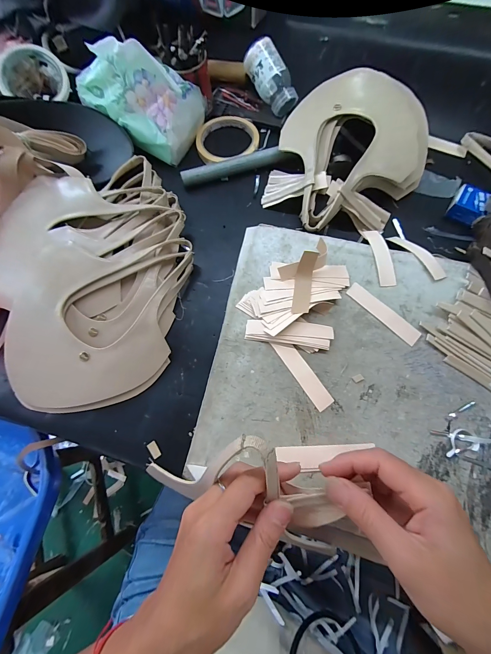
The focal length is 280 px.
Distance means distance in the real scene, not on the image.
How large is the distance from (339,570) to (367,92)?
2.017 ft

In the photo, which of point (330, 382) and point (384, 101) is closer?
point (330, 382)

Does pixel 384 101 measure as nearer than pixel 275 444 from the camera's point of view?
No

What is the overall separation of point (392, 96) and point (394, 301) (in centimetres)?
27.7

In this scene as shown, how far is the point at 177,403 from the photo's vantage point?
309mm

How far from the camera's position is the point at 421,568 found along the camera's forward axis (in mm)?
160

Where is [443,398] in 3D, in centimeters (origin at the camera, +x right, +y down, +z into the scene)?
(19.7, 7.1, 28.0)

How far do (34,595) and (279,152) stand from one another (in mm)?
895

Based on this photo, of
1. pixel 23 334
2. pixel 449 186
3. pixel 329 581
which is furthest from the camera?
pixel 449 186

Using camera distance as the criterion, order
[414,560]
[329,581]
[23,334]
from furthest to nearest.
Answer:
1. [329,581]
2. [23,334]
3. [414,560]

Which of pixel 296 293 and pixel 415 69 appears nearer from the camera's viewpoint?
pixel 296 293

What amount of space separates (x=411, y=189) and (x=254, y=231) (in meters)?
0.23

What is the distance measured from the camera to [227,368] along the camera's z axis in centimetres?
29.5

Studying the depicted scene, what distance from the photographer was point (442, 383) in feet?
0.94

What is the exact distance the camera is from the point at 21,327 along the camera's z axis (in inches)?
12.20

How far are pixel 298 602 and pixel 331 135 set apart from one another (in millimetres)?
579

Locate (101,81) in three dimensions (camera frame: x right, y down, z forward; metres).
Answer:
(-0.187, -0.319, 0.368)

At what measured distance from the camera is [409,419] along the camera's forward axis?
0.906 feet

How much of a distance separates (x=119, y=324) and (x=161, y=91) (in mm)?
304

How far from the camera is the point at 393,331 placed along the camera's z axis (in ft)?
1.00

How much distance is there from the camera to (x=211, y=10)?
400 mm

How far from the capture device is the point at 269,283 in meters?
0.32

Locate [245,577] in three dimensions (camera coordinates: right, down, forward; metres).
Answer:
(0.000, 0.154, 0.174)
